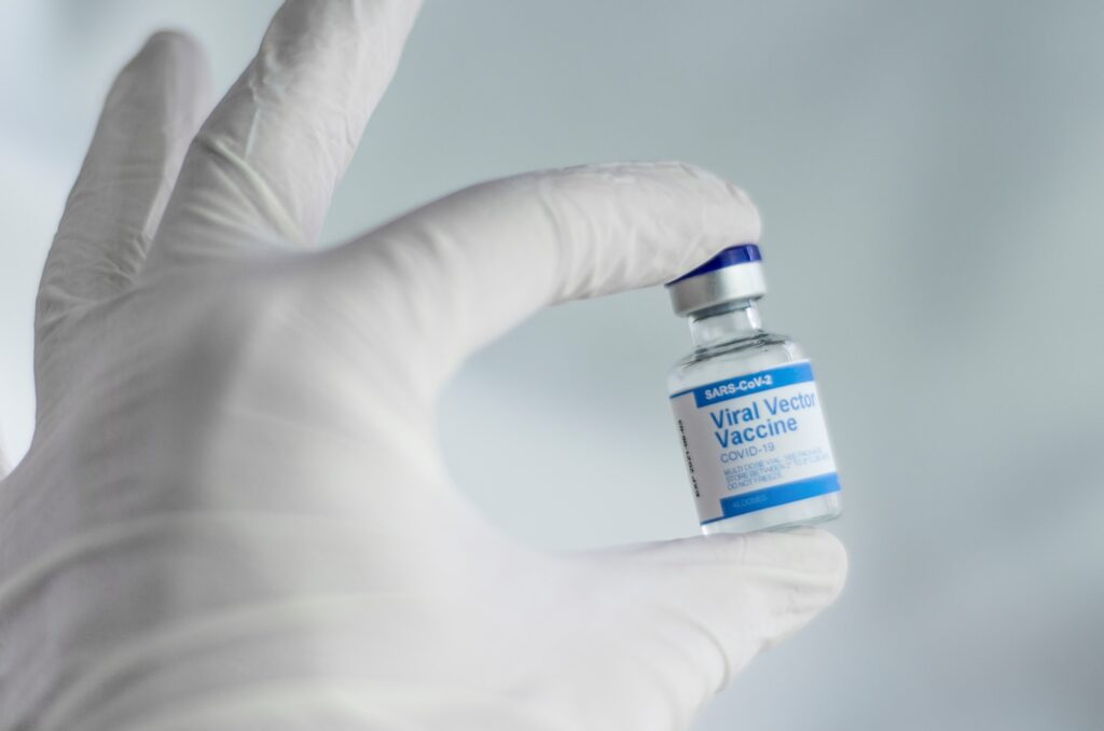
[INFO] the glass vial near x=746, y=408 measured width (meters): 0.020
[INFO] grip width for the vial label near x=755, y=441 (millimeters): 20
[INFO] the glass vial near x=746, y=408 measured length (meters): 0.038
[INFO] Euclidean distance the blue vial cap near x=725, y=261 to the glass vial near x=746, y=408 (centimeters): 2.2
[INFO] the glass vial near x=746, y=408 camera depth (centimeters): 21.4
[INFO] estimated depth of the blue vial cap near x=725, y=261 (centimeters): 22.2
